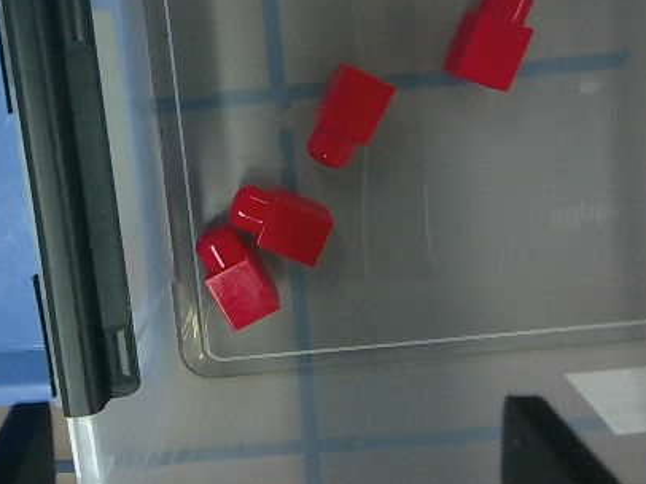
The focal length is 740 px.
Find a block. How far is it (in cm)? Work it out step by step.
Location: (350, 110)
Edges: (324, 164), (369, 73)
Size in pixels = sqrt((369 - 324)^2 + (164 - 73)^2) = 102 px
True size: about 5.8 cm
Distance from the camera = focal length * true size / size in pixels = 740 * 5.8 / 102 = 42.1 cm
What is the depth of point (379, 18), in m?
0.436
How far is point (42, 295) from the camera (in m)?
0.290
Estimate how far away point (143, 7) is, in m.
0.437
